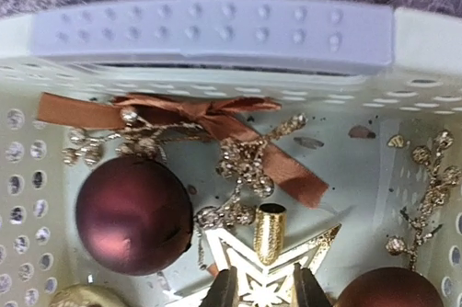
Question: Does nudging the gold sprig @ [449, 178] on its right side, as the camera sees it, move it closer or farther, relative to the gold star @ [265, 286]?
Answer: Closer.

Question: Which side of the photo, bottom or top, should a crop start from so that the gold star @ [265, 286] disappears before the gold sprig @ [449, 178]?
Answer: Bottom.

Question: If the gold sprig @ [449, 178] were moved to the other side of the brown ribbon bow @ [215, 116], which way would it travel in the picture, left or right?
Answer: Left.

